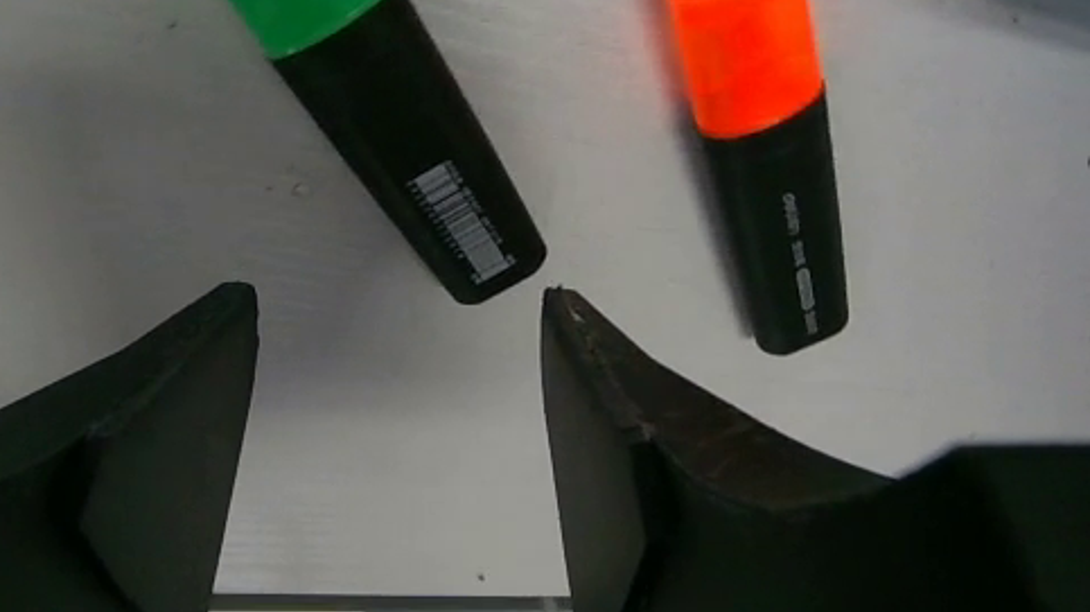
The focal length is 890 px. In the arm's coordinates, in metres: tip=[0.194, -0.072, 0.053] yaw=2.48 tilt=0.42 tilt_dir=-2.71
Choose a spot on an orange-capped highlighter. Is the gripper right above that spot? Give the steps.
Orange-capped highlighter: pixel (739, 3)
Going straight down, the gripper lands at: (367, 201)
Offset right in the image: about 0.070 m
Offset up in the image: about 0.039 m
Image right, in the arm's axes = (cos(yaw), sin(yaw)) = (cos(2.48), sin(2.48)) = (-0.789, 0.614)
Image up, in the arm's axes = (-sin(yaw), cos(yaw)) = (-0.614, -0.789)
Move = offset right * image right + offset up * image up = 0.070 * (-0.789, 0.614) + 0.039 * (-0.614, -0.789) = (-0.079, 0.012) m
New position = tip + move = (0.194, -0.072) + (-0.079, 0.012) = (0.115, -0.060) m
Length of the move = sqrt((-0.079)^2 + 0.012^2) = 0.080 m
Lined up (within 0.02 m)? 0.080 >= 0.02, so no
